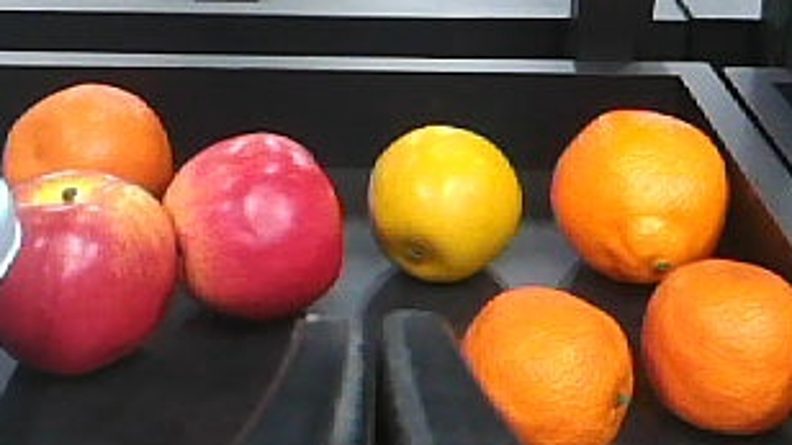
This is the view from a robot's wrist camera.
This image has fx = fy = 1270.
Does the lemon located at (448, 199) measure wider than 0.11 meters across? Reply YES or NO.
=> NO
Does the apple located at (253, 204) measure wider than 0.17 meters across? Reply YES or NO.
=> NO
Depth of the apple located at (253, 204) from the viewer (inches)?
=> about 24.5 inches
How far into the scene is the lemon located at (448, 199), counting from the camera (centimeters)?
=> about 67.6 centimeters
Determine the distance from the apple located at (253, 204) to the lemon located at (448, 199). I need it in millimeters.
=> about 111 millimeters
